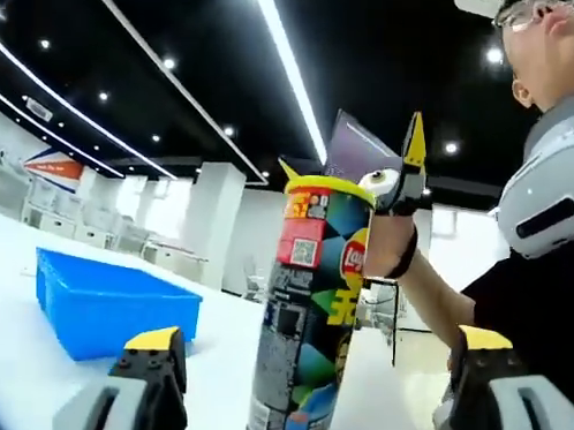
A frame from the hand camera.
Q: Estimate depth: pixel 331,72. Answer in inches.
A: approx. 89.3 inches
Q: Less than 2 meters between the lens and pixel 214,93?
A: no
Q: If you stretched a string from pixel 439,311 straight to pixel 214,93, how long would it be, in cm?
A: approx. 343.3 centimeters
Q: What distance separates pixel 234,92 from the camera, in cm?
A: approx. 287.8 centimeters
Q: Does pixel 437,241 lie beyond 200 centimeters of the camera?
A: yes
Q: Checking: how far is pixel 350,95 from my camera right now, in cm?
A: approx. 251.9 centimeters
